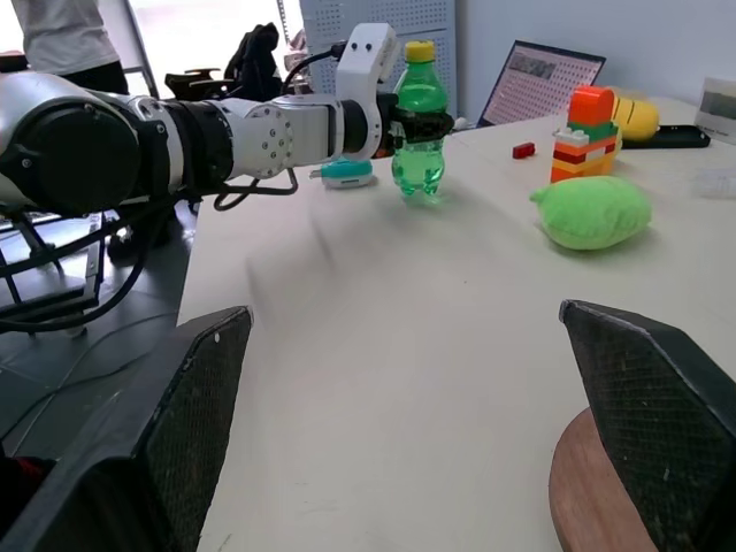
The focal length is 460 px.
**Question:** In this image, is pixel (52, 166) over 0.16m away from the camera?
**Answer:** yes

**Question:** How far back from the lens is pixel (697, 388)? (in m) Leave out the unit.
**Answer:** 0.063

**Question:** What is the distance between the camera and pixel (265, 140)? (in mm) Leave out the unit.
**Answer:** 357

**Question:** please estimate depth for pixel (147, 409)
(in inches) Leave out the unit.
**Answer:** 2.4

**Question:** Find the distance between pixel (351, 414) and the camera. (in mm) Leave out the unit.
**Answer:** 280

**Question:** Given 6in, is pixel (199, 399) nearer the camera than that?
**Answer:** yes

